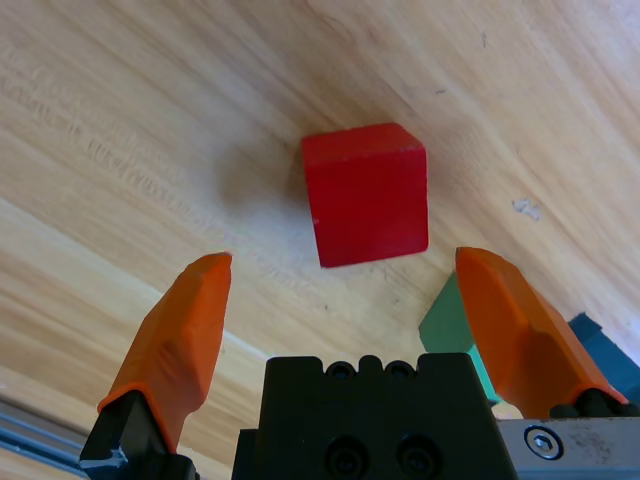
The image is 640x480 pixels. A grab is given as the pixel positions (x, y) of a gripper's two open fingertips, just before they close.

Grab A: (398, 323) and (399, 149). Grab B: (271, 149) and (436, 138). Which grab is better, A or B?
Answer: B

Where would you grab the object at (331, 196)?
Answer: [[280, 196], [433, 171]]

